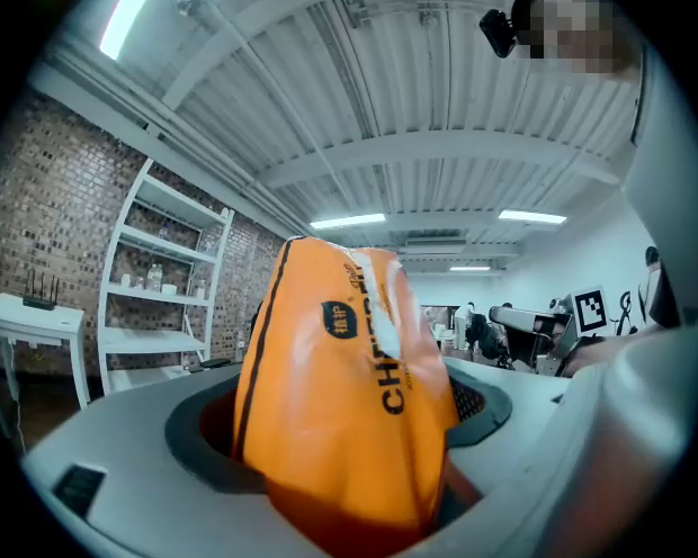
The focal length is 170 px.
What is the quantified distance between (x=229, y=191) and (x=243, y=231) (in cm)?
64.4

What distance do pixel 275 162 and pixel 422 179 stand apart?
213.0cm

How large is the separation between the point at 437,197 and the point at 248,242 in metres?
3.200

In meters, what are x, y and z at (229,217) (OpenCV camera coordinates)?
(-1.262, -0.641, 1.520)

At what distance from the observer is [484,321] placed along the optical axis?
228.1 cm

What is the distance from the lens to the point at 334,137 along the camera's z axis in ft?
5.358

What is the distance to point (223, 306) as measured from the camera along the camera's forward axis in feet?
6.868

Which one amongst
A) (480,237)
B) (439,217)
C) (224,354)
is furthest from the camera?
(480,237)

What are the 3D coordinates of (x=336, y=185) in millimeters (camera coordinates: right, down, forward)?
(-207, -1494, 2492)

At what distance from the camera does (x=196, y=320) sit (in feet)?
5.560

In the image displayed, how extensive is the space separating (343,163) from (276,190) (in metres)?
1.527

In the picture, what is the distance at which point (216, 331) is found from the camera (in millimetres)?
1970

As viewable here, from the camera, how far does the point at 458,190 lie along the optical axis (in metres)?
2.229

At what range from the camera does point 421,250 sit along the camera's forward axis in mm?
3942

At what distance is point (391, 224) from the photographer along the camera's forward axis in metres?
3.191

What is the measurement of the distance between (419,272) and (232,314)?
4.943 meters

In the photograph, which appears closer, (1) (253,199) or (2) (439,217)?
(1) (253,199)

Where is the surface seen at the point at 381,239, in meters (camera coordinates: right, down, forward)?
(0.853, -1.065, 4.421)

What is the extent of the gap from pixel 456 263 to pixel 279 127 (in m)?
5.409

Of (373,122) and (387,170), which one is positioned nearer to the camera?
(373,122)

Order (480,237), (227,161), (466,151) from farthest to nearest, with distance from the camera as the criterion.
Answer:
(480,237) > (227,161) > (466,151)

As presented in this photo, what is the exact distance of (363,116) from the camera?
4.378ft

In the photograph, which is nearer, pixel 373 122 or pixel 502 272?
pixel 373 122
